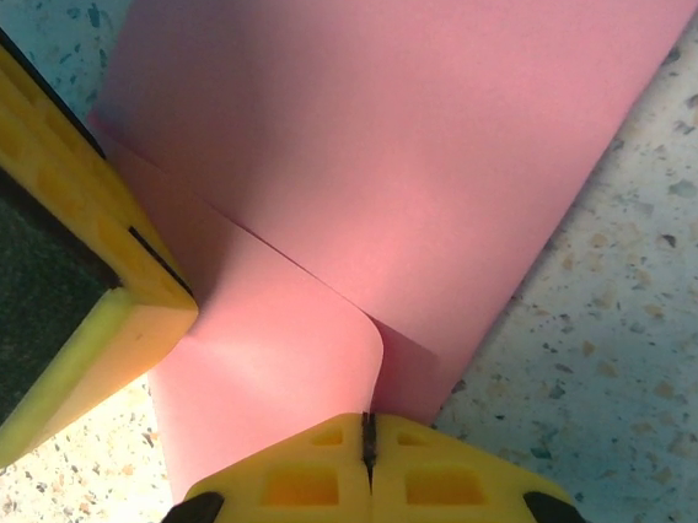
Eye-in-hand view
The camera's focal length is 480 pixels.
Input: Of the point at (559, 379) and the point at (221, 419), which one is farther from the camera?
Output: point at (221, 419)
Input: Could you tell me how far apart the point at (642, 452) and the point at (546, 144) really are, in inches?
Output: 2.2
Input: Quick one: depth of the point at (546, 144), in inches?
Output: 3.1
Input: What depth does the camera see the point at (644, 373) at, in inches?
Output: 3.1
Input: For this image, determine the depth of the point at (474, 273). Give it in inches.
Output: 3.4
